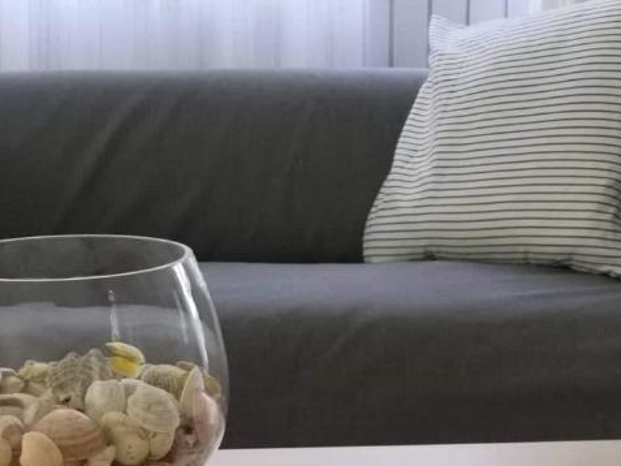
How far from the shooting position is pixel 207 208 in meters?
2.31

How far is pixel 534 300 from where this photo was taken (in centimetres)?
181

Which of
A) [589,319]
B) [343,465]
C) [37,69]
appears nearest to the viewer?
[343,465]

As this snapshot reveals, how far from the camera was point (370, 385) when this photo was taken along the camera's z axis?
1.72 metres

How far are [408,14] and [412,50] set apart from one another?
73 millimetres

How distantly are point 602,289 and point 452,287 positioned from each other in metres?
0.19

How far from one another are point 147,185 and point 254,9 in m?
0.57

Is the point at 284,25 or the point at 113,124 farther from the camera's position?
the point at 284,25

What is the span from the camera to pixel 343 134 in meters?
2.34

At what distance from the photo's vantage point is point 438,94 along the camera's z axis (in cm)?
225

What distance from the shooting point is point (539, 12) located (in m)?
2.50

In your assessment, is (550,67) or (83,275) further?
(550,67)

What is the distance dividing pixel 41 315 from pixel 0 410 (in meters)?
0.06

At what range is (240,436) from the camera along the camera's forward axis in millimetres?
1698

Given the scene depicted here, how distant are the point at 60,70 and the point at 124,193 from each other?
27 centimetres

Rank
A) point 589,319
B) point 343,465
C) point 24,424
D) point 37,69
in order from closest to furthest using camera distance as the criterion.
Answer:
point 24,424 → point 343,465 → point 589,319 → point 37,69

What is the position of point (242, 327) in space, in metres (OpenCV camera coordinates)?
(-0.08, 0.11, 1.71)

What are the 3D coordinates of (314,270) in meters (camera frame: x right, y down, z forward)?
(0.01, 0.05, 2.01)

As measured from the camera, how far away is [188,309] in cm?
85

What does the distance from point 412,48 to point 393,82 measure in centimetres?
62

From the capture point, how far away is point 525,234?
2049mm

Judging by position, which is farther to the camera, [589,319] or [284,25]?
[284,25]

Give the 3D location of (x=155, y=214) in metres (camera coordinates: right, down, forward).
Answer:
(-0.25, -0.03, 2.30)
